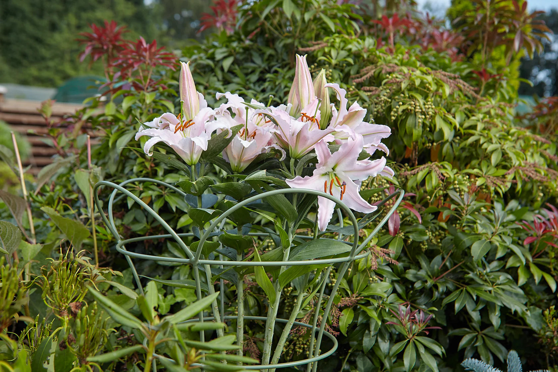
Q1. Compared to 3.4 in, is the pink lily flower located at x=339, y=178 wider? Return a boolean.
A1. true

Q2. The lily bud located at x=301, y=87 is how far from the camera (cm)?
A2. Somewhere near 81.1 cm.

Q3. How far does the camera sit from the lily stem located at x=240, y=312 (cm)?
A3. I'd say 87.0 cm.

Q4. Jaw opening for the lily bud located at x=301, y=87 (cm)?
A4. I'd say 3.9 cm.

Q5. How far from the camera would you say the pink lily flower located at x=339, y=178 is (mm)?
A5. Around 775 mm.

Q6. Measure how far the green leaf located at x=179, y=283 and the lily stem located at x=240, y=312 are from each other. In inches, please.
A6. ~4.9 in

